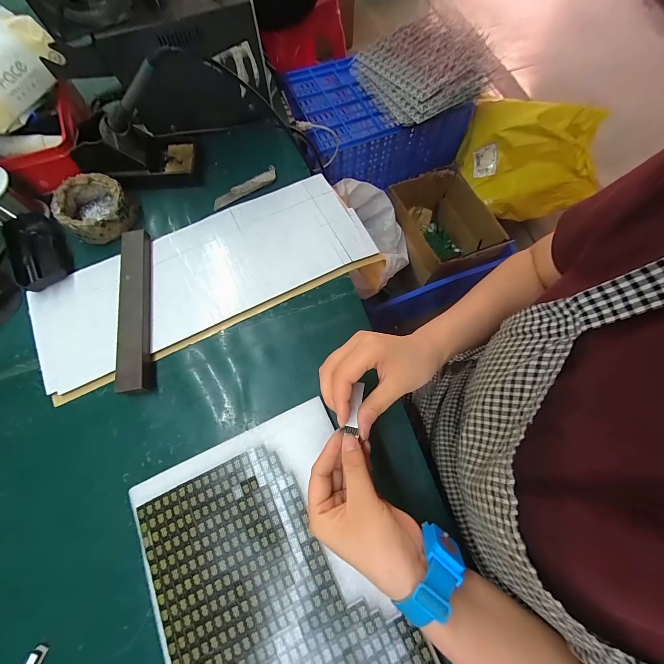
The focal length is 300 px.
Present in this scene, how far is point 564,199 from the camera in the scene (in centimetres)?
100.6

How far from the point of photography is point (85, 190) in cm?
40.9

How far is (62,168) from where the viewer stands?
40.6 centimetres

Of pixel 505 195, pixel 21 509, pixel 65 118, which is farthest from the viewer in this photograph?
pixel 505 195

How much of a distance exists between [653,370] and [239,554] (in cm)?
34.0

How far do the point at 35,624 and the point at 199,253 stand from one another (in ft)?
1.300

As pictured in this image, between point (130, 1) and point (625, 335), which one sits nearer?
point (625, 335)

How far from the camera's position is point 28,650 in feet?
0.866

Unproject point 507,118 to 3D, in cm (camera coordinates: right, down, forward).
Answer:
(54.0, -65.5, 92.4)

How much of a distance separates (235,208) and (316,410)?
0.294 m

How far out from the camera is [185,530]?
28.3 centimetres

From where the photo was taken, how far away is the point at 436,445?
14.85 inches

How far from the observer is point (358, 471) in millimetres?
236

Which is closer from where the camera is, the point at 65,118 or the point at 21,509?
the point at 21,509

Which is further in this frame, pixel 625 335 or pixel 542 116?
pixel 542 116

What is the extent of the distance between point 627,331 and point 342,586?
29.6cm

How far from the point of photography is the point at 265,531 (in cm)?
28.2

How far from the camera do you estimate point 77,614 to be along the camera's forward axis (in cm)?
27.5

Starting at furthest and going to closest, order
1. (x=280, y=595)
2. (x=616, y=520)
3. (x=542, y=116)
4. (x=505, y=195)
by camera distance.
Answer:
(x=505, y=195)
(x=542, y=116)
(x=280, y=595)
(x=616, y=520)

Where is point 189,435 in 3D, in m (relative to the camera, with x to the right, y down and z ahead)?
(-0.155, 0.112, 0.325)

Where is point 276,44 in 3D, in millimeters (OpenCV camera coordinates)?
(-196, -1015, 1061)

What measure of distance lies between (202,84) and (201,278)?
286 mm

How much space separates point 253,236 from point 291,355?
16.8 cm
